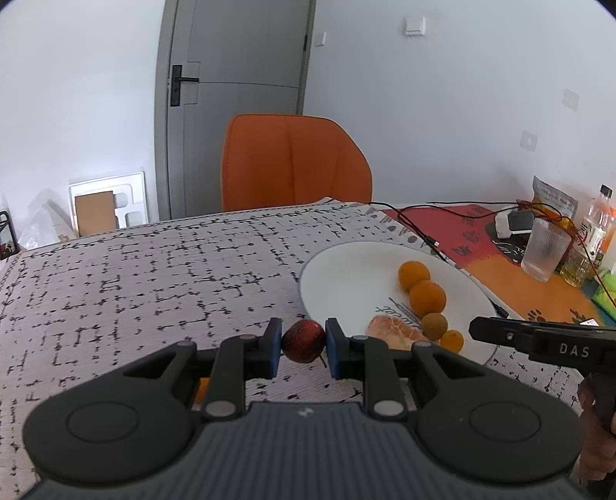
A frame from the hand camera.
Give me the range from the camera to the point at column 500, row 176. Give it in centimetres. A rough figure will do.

I'd estimate 71 centimetres.

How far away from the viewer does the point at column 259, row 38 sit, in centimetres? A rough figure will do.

Around 127 centimetres.

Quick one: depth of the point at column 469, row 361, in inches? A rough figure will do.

That's 3 inches.

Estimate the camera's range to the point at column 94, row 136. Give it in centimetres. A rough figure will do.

Somewhere near 112 centimetres.

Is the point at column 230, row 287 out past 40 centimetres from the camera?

no

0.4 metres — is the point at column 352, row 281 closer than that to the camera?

yes

